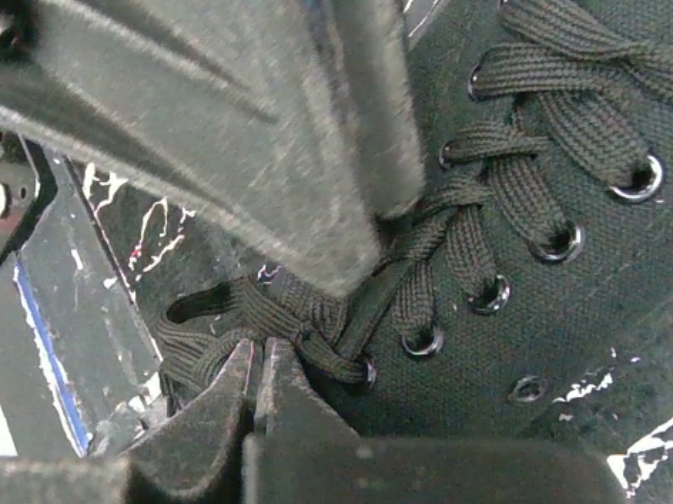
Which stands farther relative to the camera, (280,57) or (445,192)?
(445,192)

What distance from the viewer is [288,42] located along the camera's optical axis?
90 millimetres

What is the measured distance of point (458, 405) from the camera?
12.3 centimetres

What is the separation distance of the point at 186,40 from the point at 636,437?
5.26 inches

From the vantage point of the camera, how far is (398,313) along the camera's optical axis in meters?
0.126

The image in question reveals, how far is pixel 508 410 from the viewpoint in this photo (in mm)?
124

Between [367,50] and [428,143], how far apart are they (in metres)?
0.048

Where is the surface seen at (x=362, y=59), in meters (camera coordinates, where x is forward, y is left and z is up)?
(0.098, -0.004, 0.030)

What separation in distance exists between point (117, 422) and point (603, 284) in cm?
20.5

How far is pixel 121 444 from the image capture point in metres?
0.250

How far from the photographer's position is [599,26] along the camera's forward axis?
0.115 metres

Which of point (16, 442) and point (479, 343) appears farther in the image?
point (16, 442)

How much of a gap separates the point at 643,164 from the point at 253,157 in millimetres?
67

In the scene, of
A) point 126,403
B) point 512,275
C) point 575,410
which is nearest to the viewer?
point 512,275

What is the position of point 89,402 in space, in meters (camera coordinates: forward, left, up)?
(0.275, 0.114, -0.069)

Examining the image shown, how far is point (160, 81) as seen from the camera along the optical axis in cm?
9.9

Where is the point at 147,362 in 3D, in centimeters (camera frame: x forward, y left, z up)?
(25.4, 8.0, -4.6)

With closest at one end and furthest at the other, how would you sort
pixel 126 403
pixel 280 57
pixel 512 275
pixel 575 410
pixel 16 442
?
1. pixel 280 57
2. pixel 512 275
3. pixel 575 410
4. pixel 126 403
5. pixel 16 442

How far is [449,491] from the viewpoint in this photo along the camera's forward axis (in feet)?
0.105

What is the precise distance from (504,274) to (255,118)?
0.055 meters

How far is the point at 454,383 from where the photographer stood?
0.122 meters

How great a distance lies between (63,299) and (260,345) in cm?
18.9

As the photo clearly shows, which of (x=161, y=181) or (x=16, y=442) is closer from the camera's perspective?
(x=161, y=181)
